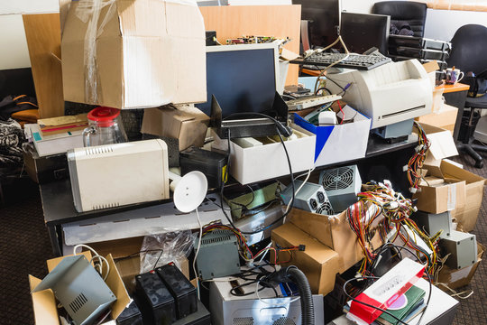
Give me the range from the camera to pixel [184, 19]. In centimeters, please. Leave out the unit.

181

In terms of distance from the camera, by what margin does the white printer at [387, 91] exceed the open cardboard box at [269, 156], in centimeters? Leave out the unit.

29

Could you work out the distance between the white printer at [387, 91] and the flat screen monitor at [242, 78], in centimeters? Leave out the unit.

58

